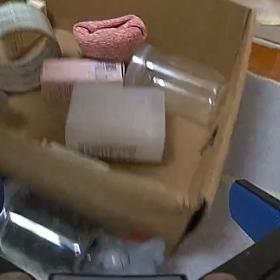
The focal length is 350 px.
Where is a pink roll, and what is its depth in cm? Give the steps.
Pixel: (110, 36)
Edges: (76, 45), (146, 35)
Size in pixels = sqrt((146 - 76)^2 + (45 - 35)^2) = 71 px
True size ≈ 6.8 cm
Distance from the camera = focal length * true size / size in pixels = 350 * 6.8 / 71 = 33.5 cm
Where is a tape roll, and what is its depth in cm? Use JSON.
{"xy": [15, 44], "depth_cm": 35.3}
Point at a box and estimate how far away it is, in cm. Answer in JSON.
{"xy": [130, 190], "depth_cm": 18.6}
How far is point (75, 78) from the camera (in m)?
0.330
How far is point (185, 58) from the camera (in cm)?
38.0
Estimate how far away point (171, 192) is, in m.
0.179
